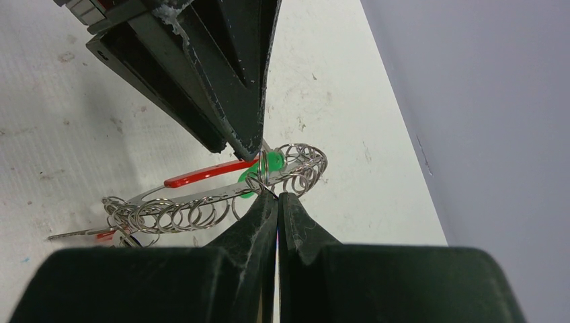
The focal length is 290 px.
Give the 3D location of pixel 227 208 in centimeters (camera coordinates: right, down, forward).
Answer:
(-5.0, 4.4, 26.6)

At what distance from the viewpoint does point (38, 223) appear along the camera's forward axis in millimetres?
182

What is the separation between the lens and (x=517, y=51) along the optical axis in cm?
51.8

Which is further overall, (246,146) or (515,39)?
(515,39)

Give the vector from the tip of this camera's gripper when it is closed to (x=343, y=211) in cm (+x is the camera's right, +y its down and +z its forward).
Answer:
(8.7, 5.2, 25.6)

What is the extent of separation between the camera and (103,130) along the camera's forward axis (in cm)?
22.1

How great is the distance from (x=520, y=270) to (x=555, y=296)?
0.064 m

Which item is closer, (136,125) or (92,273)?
(92,273)

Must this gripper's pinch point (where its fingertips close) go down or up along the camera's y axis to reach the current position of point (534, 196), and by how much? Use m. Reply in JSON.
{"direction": "down", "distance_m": 0.048}

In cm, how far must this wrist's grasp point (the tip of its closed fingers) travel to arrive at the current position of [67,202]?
14.9

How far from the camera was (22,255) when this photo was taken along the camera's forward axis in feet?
0.567

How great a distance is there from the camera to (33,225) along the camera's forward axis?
0.590 feet

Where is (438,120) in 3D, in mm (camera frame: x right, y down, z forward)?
(341, -89, 634)

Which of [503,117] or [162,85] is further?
[503,117]

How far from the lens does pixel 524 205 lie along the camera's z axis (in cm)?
55.9

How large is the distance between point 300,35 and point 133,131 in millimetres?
304

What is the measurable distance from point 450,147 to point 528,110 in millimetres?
149

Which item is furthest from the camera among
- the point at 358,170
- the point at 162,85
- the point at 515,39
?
the point at 515,39

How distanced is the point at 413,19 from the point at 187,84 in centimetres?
66.2

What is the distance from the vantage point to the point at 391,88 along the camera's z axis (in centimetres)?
64.3

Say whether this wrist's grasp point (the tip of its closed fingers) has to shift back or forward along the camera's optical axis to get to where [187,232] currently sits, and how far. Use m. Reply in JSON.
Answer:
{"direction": "forward", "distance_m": 0.104}

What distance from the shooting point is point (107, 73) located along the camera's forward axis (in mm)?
233

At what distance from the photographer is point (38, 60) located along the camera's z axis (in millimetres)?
203

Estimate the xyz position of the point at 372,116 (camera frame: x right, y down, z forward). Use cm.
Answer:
(16.8, -8.4, 54.5)

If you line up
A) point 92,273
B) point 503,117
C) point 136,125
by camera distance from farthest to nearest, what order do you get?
point 503,117 > point 136,125 > point 92,273

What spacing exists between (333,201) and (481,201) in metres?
0.412

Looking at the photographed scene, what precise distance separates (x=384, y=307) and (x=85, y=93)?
0.256 meters
